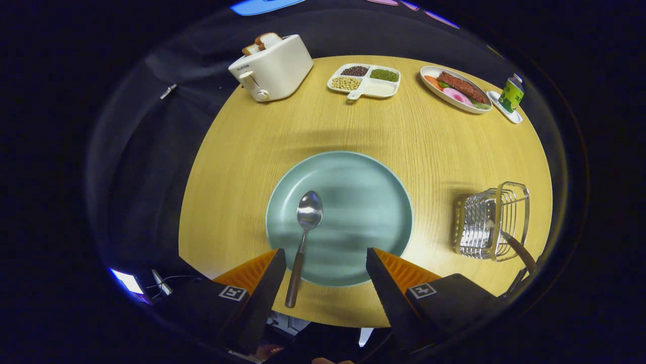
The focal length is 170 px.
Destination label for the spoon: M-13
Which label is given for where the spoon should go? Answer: M-13
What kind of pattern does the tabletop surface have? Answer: The tabletop has a light wood-grain pattern with fine streaks.
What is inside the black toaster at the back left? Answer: The toaster is white, and it holds bread.
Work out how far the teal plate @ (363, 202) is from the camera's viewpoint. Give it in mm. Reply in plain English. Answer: In this image, the depth of the teal plate @ (363, 202) is roughly 226 millimetres.
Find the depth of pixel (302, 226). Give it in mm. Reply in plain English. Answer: From the lens, pixel (302, 226) is about 233 millimetres away.
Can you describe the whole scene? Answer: A gripper with two dark and orange fingers reaches over a wood-look table with a plate and a spoon at its centre. Around them are a toaster with bread, a divided dish of small foods, a plate of food, a small green-labelled bottle and a metal wire basket. The surroundings are mostly dark.
